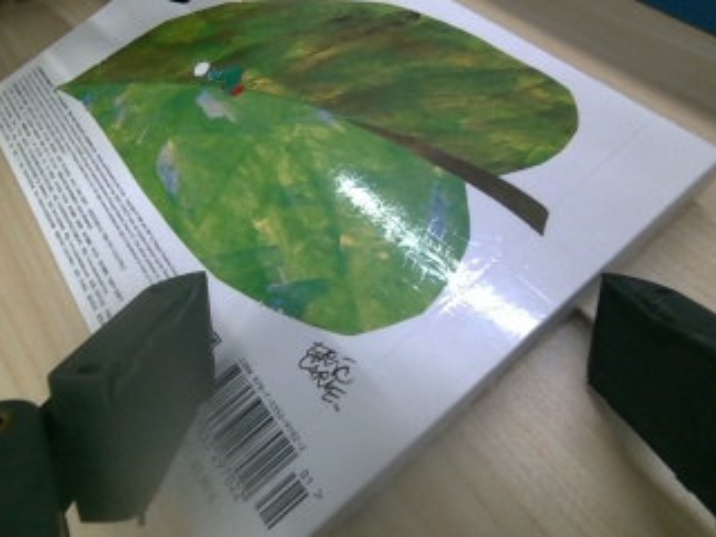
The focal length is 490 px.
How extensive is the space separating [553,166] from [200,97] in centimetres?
10.2

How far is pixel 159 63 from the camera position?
0.531ft

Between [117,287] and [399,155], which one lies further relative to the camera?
[117,287]

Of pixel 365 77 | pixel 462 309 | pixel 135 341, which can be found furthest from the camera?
pixel 365 77

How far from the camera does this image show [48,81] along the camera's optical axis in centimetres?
17.5

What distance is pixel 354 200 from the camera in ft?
0.335

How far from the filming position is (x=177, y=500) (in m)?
0.086

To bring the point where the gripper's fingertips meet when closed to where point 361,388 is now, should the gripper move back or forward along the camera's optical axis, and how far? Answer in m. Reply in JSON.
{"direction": "back", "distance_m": 0.025}

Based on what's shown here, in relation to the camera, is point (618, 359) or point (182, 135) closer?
point (618, 359)

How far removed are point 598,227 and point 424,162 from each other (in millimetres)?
37

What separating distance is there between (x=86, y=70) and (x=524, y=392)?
17.8cm

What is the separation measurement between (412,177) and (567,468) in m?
0.068

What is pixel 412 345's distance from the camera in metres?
0.088

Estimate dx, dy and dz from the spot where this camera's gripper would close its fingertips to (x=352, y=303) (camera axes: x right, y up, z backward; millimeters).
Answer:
(-10, 0, 19)

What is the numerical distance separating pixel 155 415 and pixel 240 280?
0.038m

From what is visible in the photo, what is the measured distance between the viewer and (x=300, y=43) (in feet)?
0.452

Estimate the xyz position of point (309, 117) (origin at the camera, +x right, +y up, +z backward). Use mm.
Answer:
(-12, 36, -117)

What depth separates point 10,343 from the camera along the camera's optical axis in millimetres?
135

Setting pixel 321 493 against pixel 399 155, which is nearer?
pixel 321 493

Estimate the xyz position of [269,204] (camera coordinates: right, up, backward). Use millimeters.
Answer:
(-19, 14, -106)

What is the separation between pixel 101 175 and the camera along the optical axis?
0.149m

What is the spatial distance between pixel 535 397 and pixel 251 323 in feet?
0.205

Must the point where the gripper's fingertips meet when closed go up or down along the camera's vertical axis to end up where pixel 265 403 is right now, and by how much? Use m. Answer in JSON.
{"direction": "down", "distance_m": 0.018}

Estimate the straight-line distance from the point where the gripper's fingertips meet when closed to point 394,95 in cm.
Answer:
4.8

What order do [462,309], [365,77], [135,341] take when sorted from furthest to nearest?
[365,77], [462,309], [135,341]

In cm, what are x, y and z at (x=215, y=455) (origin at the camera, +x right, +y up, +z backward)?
(-2.6, -3.4, -8.7)

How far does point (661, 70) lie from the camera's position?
0.424 feet
